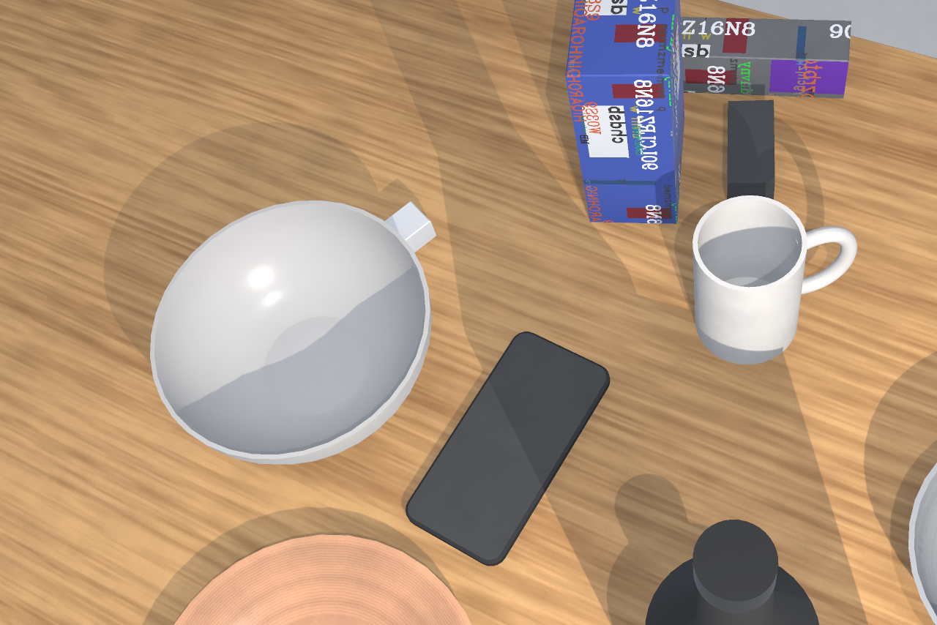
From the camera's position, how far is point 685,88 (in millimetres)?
898

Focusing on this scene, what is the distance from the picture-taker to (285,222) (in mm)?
849

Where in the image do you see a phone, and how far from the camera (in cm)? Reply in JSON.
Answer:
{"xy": [507, 448], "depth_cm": 78.8}

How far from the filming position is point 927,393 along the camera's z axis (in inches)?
30.09

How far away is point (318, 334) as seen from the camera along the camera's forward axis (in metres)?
0.858

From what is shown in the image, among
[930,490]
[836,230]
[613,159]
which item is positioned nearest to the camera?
[930,490]

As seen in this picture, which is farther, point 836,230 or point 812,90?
point 812,90

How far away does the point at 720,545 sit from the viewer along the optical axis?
44.0 cm

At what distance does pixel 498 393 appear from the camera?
808 millimetres

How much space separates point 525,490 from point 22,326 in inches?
16.08

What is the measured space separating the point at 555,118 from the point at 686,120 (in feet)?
0.316

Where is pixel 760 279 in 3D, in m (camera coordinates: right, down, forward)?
(0.196, -0.022, 0.817)

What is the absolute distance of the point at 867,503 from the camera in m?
0.739

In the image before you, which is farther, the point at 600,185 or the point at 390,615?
the point at 600,185

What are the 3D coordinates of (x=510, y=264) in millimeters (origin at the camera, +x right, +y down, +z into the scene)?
(30, -34, 862)

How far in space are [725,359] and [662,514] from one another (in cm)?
11.3

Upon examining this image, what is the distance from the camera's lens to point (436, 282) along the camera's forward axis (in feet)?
2.841

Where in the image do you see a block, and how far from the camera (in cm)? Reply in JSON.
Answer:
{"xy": [750, 148], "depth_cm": 83.8}

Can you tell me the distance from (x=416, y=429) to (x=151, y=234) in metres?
0.274
